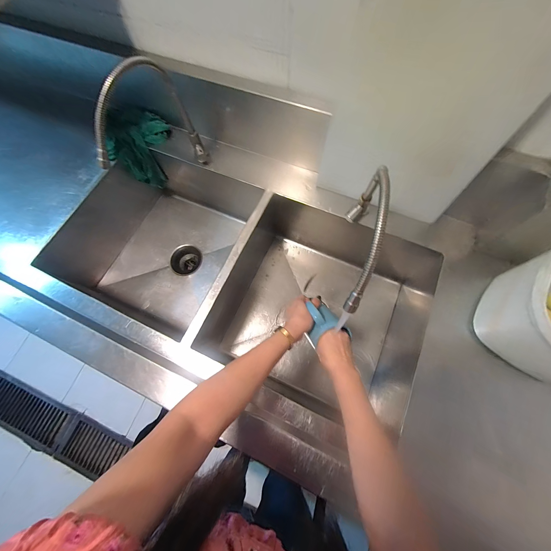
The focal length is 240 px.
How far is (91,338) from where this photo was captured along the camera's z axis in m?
0.53

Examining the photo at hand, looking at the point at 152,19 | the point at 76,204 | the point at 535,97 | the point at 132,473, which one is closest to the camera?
the point at 132,473

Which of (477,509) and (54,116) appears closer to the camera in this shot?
(477,509)

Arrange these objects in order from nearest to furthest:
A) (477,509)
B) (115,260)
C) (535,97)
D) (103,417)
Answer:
(535,97), (477,509), (115,260), (103,417)

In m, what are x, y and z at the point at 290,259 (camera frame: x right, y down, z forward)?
(0.050, -0.055, 0.828)

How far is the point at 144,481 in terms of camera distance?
0.717 ft

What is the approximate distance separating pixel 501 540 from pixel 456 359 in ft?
0.95

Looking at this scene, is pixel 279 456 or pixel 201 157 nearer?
pixel 279 456

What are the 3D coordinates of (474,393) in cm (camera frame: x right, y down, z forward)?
(40.2, 23.7, 48.5)

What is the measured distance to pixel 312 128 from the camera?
74.1 cm

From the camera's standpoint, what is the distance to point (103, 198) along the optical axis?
704 mm

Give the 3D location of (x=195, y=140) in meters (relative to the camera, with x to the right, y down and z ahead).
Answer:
(-0.212, -0.357, 0.634)

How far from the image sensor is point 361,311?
74.7 cm

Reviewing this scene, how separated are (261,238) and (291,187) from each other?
18.6 centimetres

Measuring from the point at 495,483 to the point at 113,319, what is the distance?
818 mm

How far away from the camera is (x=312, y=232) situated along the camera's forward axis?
788mm

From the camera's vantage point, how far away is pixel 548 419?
0.45m

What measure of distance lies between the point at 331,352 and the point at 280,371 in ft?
1.04

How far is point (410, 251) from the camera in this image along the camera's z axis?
697mm

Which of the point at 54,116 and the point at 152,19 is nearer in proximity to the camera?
the point at 152,19

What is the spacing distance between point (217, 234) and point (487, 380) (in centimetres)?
80.0

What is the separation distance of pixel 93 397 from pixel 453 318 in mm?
1648

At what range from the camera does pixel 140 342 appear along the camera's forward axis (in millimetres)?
526
